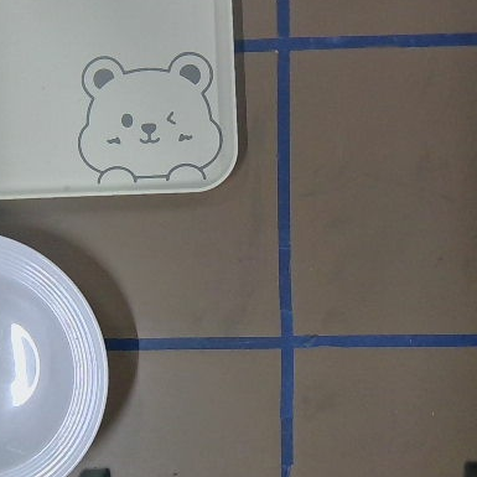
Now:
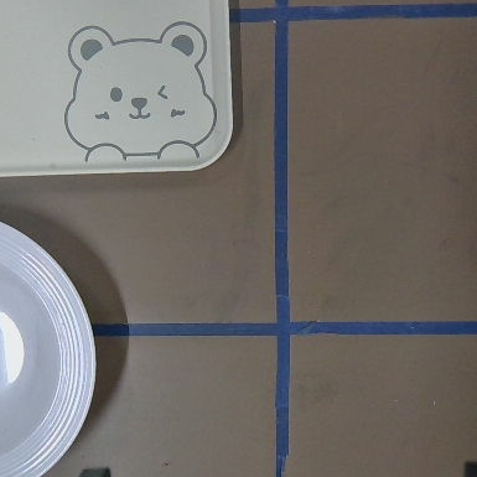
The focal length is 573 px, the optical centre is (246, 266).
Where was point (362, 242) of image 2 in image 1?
[362, 259]
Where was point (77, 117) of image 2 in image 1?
[90, 141]
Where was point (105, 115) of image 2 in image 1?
[117, 140]
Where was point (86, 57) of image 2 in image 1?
[98, 85]
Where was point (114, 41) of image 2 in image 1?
[125, 70]
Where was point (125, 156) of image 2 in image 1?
[136, 178]
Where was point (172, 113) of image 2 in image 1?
[180, 137]
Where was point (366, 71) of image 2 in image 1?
[363, 97]
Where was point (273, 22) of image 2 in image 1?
[275, 52]
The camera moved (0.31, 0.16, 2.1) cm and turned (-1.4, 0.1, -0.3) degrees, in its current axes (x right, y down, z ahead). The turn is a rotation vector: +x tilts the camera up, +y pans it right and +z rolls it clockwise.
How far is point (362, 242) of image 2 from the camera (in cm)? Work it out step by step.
In image 1: (362, 259)
Lens distortion: small
Corrected for the turn = (362, 259) rotated by (1.4, -0.1, 0.3) degrees = (361, 246)
Shift in y = 246 - 242 = 4 px, too small to triangulate
Estimated depth ≈ 44.0 cm
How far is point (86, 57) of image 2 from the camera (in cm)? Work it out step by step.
In image 1: (98, 85)
Lens distortion: small
Corrected for the turn = (98, 85) rotated by (1.4, -0.1, 0.3) degrees = (97, 69)
Shift in y = 69 - 57 = 12 px
Pixels from centre = 69 - 266 = -197 px
Depth = (focal length * move down - pixels from centre * move ahead) / shift = (573 * 0.16 - (-197) * 2.1) / 12 = (91.68 - (-413.7)) / 12 = 505.38 / 12 = 42.1 cm
